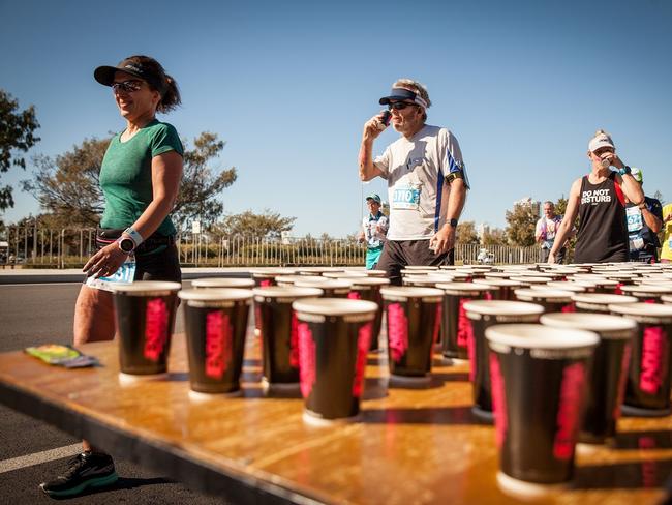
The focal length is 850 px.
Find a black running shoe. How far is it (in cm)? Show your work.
Pixel: (83, 475)
Edge pixels: (43, 491), (114, 463)
Size in the image = sqrt((114 - 43)^2 + (491 - 463)^2) = 76 px
Actual size ≈ 26.5 cm
Distance from the camera = focal length * actual size / size in the image = 850 * 26.5 / 76 = 296.4 cm
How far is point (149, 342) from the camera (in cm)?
194.5
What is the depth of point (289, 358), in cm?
190.5
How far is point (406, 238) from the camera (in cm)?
387.2
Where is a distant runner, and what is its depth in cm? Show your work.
Pixel: (415, 182)
Edge pixels: (404, 79), (425, 263)
Size in the image = sqrt((425 - 404)^2 + (263 - 79)^2) = 185 px
Actual size ≈ 85.0 cm
Distance from the camera = focal length * actual size / size in the image = 850 * 85.0 / 185 = 390.5 cm
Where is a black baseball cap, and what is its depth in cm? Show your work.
Pixel: (131, 69)
Edge pixels: (94, 70), (163, 80)
Size in the image = sqrt((163 - 94)^2 + (80 - 70)^2) = 70 px
Actual size ≈ 24.4 cm
Distance from the camera = focal length * actual size / size in the image = 850 * 24.4 / 70 = 296.3 cm
